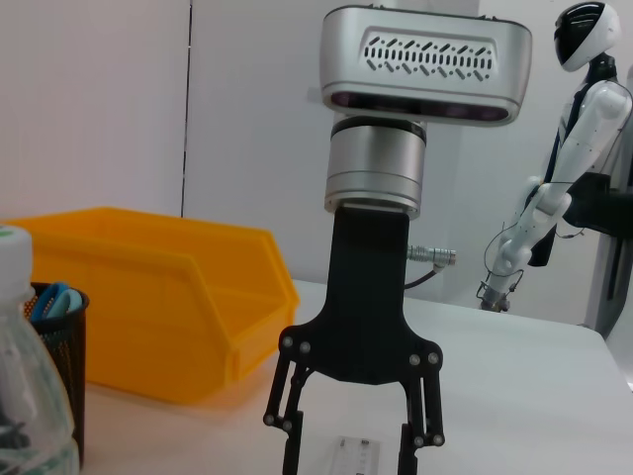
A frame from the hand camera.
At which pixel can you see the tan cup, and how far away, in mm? I can't answer that: there isn't a tan cup in the photo.
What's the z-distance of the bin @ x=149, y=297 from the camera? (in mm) 435 mm
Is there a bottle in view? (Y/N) Y
